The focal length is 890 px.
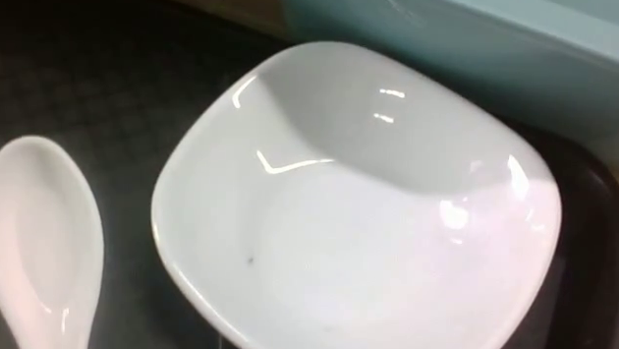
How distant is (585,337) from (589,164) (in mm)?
74

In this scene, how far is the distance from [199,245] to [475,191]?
10.4cm

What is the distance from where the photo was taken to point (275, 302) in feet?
1.028

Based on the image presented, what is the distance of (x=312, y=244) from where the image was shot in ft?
1.084

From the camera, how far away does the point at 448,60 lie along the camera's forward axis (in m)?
0.337

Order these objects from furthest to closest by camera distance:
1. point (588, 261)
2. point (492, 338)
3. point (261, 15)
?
point (261, 15)
point (588, 261)
point (492, 338)

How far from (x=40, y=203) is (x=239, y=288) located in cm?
7.4

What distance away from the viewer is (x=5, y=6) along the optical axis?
1.224 ft

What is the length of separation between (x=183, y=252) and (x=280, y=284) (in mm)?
43

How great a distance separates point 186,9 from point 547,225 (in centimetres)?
16.8

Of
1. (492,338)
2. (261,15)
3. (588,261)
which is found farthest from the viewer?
(261,15)

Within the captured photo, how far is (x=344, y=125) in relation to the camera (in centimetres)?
34.5

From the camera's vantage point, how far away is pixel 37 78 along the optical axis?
35.7 centimetres

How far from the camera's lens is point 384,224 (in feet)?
1.111

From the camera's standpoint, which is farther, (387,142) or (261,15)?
(261,15)

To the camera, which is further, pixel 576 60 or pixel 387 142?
pixel 387 142

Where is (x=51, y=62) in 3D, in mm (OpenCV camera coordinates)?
(-106, -46, 362)

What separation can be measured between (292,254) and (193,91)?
0.274 feet

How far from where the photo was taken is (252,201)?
1.084 ft

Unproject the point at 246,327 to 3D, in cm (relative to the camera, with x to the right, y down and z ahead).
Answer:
(-2.0, 5.0, 28.5)

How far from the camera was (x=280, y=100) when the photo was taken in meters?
0.337

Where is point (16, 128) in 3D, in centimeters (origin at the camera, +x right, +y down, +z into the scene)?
(-11.5, -1.8, 34.4)

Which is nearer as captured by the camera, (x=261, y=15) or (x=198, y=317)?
(x=198, y=317)
